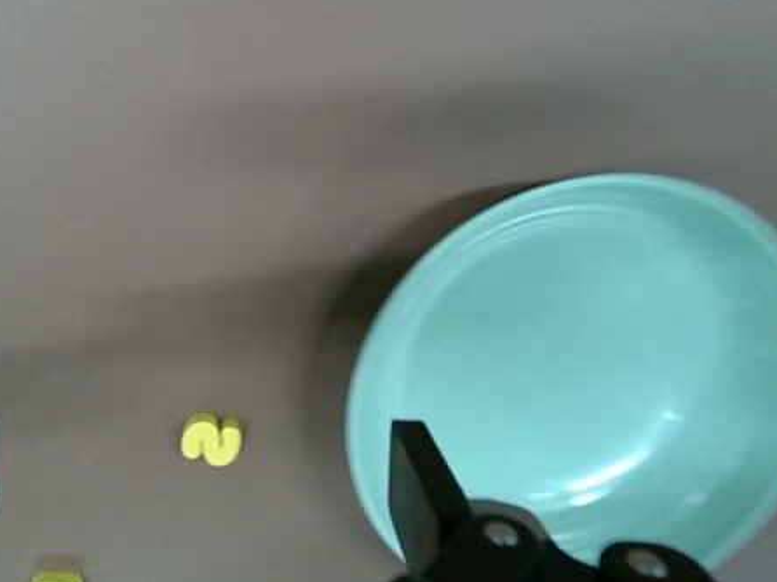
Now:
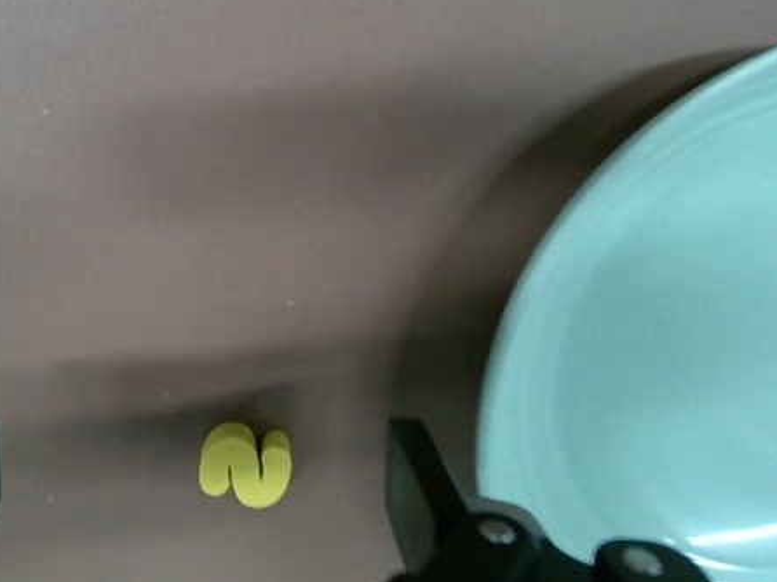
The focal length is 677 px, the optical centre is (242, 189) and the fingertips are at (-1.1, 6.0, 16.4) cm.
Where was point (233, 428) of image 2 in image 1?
[204, 416]
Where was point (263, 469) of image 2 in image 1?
[223, 441]
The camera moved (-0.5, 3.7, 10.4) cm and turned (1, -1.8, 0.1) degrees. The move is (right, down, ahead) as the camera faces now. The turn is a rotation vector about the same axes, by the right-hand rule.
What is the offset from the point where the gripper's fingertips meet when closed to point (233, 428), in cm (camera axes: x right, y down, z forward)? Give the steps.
Match in image 1: (204, 416)
Lens distortion: small
Corrected for the turn = (204, 416) rotated by (-1, 1.8, -0.1) degrees = (226, 429)
Disparity in x = 226 - 233 = -7 px, too small to triangulate
Depth by eye: about 18.5 cm
Right of the camera = (x - centre x) * depth / focal length = (233 - 242) * 18.5 / 677 = -0.2 cm
Down from the camera = (y - centre y) * depth / focal length = (428 - 189) * 18.5 / 677 = 6.5 cm
Offset = (right, down, depth) - fingertips = (-0.2, 6.5, 18.5) - (-1.1, 6.0, 16.4) = (0.9, 0.5, 2.1) cm
Between the fingers? no
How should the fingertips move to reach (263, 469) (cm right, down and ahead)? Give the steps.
Match in image 1: (223, 441)
Lens distortion: small, but the parallax is too slight for a reliable depth
Depth by eye: about 18.3 cm
Right of the camera = (x - centre x) * depth / focal length = (263 - 242) * 18.3 / 677 = 0.6 cm
Down from the camera = (y - centre y) * depth / focal length = (469 - 189) * 18.3 / 677 = 7.6 cm
Offset = (right, down, depth) - fingertips = (0.6, 7.6, 18.3) - (-1.1, 6.0, 16.4) = (1.7, 1.6, 1.9) cm
Between the fingers? no
